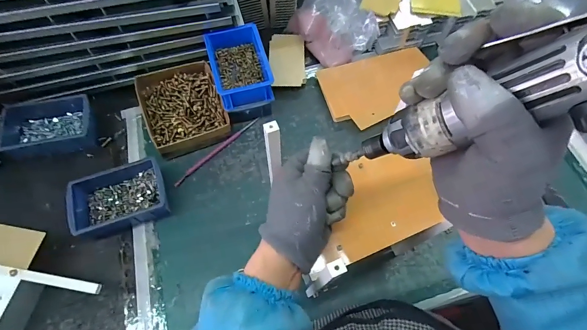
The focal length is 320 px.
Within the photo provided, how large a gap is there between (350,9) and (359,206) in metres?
0.405

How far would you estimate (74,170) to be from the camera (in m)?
0.583

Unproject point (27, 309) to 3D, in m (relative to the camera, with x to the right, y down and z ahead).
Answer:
(-0.391, 0.212, 0.468)

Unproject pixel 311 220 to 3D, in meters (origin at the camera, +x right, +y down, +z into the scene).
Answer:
(0.016, 0.051, 0.288)

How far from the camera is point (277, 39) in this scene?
0.697 meters

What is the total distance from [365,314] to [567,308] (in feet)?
0.723

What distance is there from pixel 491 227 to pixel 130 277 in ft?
1.653

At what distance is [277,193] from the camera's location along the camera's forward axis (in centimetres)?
30.4

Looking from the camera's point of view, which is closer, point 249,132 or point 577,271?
point 577,271

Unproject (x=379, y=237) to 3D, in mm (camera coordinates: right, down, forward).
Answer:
(131, 110, 484)

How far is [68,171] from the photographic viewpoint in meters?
0.581

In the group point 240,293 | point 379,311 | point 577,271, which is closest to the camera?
point 577,271

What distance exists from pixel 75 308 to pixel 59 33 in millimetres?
457

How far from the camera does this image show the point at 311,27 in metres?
0.669

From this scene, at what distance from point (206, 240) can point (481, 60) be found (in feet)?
1.532

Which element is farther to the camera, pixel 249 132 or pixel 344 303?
pixel 249 132

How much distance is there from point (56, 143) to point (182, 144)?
0.223 m

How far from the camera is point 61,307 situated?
0.477 meters

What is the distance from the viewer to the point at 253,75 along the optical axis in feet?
1.961

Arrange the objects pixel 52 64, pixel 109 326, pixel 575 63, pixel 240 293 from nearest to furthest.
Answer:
1. pixel 575 63
2. pixel 240 293
3. pixel 109 326
4. pixel 52 64

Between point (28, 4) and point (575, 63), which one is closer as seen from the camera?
point (575, 63)

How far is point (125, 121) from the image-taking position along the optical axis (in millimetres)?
638

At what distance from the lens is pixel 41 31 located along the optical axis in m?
0.544
